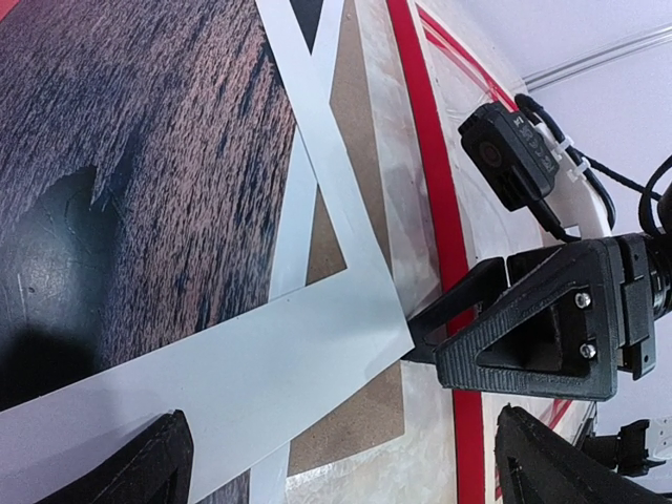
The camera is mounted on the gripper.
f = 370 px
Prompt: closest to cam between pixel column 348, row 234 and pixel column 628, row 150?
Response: pixel column 348, row 234

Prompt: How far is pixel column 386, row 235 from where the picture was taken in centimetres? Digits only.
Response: 19.1

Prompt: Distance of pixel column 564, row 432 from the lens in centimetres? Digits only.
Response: 41.2

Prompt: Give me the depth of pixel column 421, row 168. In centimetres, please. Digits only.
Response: 24.5

